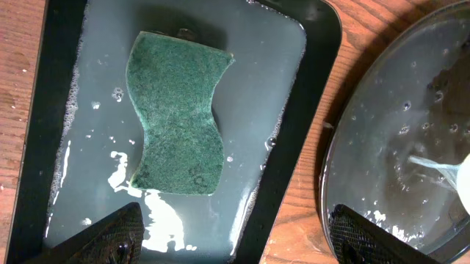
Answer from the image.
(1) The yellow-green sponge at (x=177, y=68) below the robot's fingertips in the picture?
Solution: No.
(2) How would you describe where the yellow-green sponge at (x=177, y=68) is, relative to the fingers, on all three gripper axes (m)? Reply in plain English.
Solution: The yellow-green sponge at (x=177, y=68) is 0.041 metres left, 0.039 metres up and 0.097 metres forward.
